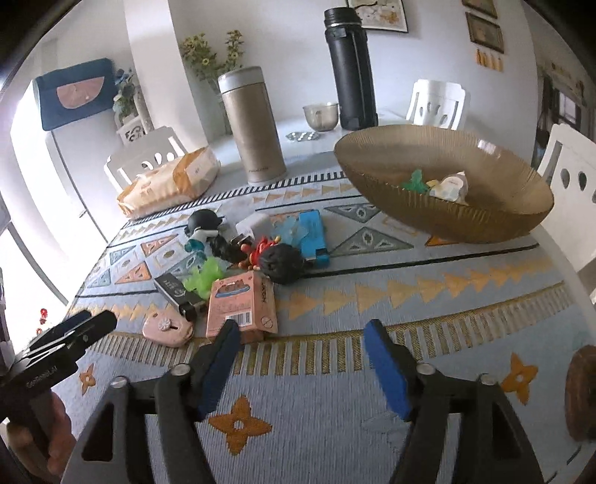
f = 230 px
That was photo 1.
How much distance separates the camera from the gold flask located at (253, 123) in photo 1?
Roughly 29.0 centimeters from the viewpoint.
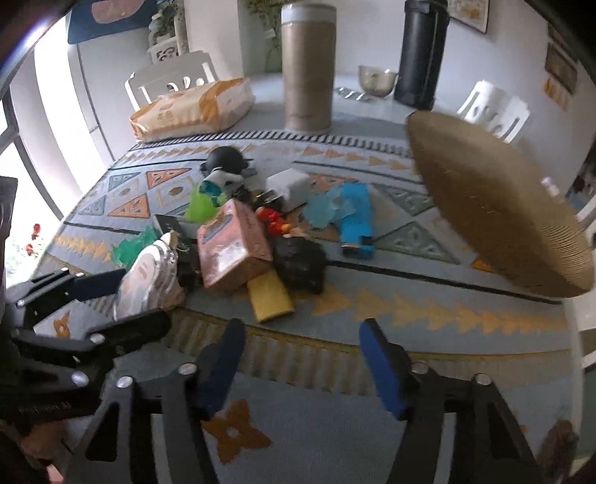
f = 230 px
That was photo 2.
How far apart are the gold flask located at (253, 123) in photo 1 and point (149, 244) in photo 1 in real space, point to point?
Around 24.8 centimeters.
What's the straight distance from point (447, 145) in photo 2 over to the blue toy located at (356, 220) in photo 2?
That's roughly 18.6 centimeters.
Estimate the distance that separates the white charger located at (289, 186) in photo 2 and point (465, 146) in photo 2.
About 25.2 centimeters, straight-line.
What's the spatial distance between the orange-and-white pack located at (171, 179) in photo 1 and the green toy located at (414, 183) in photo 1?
Around 36.9 centimeters.
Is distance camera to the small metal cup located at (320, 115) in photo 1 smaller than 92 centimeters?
yes
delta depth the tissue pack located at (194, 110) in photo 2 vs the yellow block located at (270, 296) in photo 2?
It's 12.3 centimeters farther away.
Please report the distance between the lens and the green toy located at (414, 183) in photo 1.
It's about 22.5 centimeters away.
